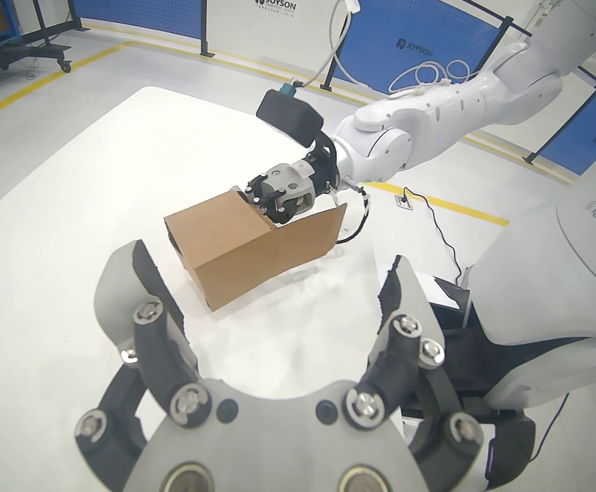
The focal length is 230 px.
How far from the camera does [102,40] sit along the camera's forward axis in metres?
2.152

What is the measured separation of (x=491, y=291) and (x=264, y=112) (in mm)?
423

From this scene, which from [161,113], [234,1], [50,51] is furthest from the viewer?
[234,1]

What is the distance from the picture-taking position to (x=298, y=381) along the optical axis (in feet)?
0.893

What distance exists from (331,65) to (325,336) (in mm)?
3076

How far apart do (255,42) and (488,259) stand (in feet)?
10.196

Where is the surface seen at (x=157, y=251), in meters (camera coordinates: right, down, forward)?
(-0.197, 0.008, 0.309)

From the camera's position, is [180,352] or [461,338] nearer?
[180,352]

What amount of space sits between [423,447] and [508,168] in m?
3.652

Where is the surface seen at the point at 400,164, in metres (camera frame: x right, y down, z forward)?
(0.154, -0.121, 0.357)

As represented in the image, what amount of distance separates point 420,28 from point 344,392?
10.809ft

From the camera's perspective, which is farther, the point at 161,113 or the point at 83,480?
the point at 161,113

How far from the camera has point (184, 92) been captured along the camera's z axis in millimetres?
1862

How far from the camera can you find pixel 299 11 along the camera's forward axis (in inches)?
86.22

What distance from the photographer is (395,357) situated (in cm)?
7.4

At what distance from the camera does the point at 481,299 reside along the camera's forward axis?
39.8 cm

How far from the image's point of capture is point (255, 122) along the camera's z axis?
612 mm

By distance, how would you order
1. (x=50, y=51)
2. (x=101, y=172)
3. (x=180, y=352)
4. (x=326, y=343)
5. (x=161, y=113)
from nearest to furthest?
(x=180, y=352) → (x=326, y=343) → (x=101, y=172) → (x=161, y=113) → (x=50, y=51)

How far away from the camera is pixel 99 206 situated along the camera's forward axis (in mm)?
319

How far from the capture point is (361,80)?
264.7 cm

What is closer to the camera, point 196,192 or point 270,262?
point 270,262

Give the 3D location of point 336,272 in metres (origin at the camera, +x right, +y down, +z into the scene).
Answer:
(0.063, 0.044, 0.390)

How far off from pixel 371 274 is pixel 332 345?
0.505 feet
